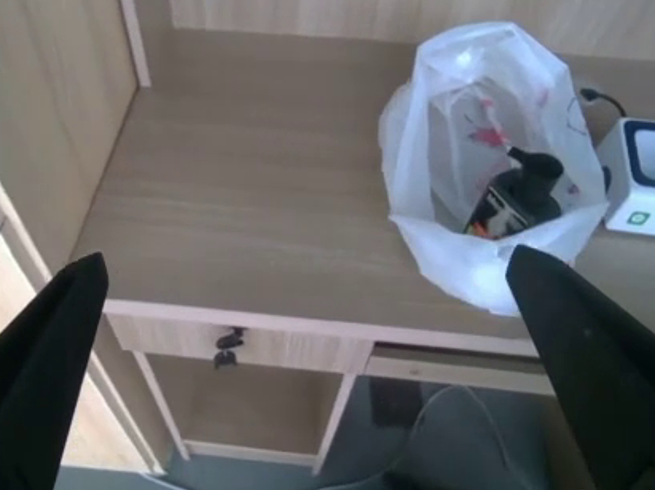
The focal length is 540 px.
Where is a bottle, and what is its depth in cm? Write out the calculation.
Location: (517, 206)
Endpoints: (488, 183), (553, 217)
Size in the image = sqrt((553 - 488)^2 + (217 - 183)^2) = 73 px
Actual size: about 5.9 cm
Distance = focal length * actual size / size in the image = 540 * 5.9 / 73 = 43.6 cm
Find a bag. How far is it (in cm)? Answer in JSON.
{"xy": [485, 102], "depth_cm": 64.1}
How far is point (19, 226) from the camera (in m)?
0.43
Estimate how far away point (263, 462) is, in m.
1.10
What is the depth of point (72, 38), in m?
0.49
